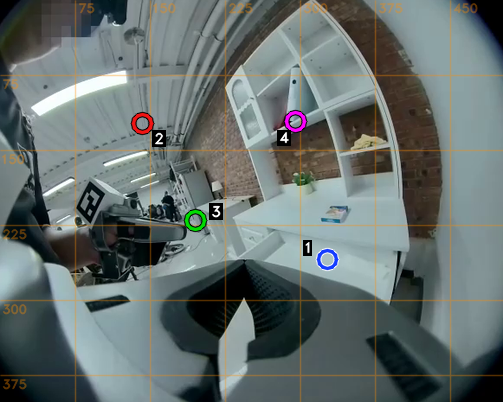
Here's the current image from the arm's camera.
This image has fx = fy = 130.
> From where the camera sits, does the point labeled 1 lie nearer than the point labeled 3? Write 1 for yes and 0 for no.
1
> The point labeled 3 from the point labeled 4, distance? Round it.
3.0 m or so.
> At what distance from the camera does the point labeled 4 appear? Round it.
Depth: 0.7 m.
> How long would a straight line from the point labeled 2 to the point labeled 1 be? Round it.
I'd say 3.7 m.
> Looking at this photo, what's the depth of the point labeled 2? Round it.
Depth: 2.1 m.
